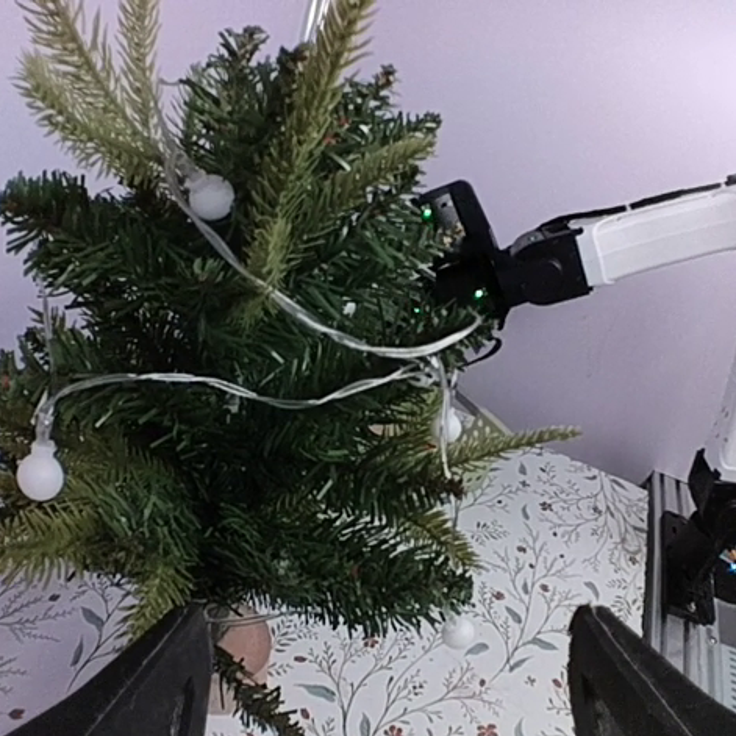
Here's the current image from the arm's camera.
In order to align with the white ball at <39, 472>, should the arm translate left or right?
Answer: left
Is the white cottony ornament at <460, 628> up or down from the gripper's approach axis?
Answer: down
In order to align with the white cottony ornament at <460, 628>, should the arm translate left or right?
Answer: right
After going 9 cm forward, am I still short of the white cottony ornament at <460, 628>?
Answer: yes
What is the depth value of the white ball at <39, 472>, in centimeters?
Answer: 13.8 cm
